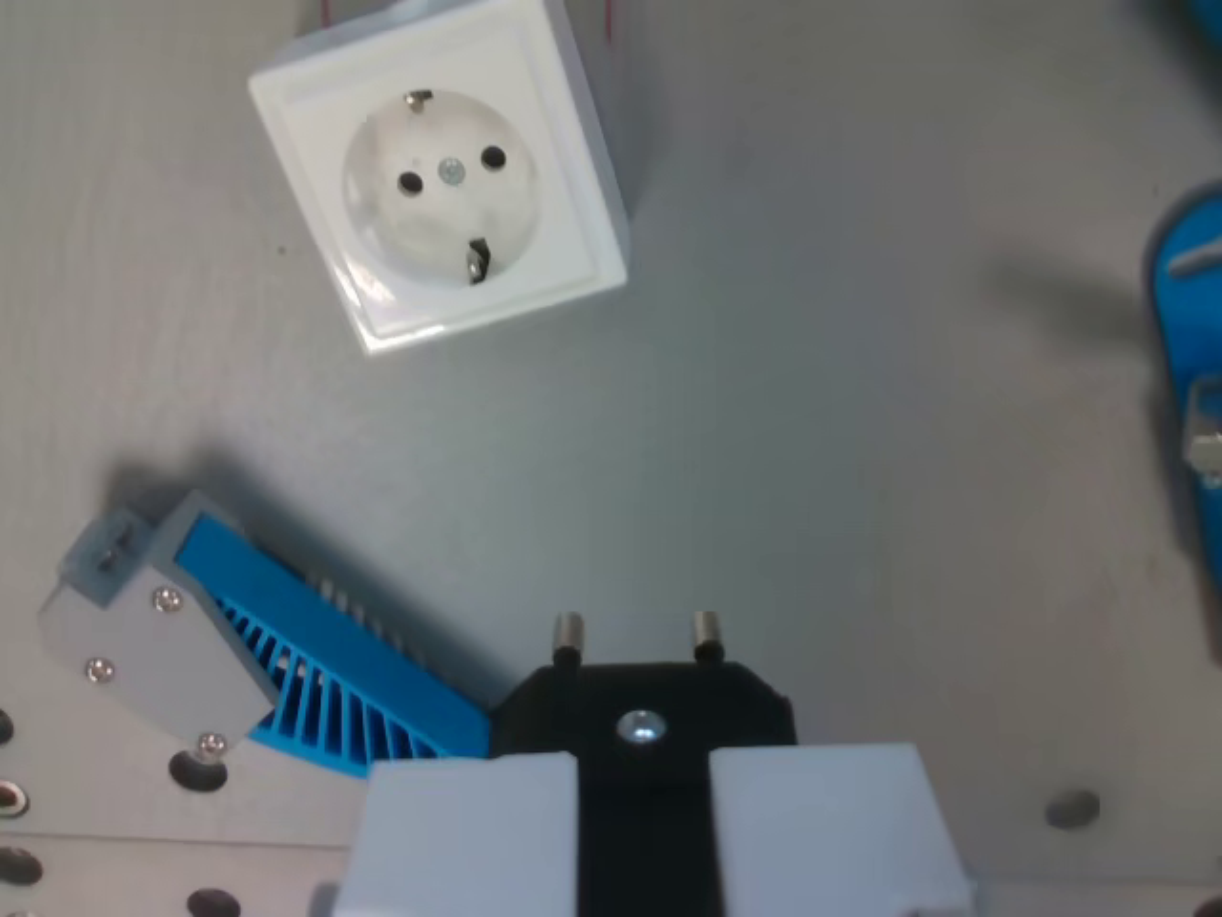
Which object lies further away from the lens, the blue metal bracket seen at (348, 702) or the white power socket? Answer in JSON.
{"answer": "blue metal bracket"}
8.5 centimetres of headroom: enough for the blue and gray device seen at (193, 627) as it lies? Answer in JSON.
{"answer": true}
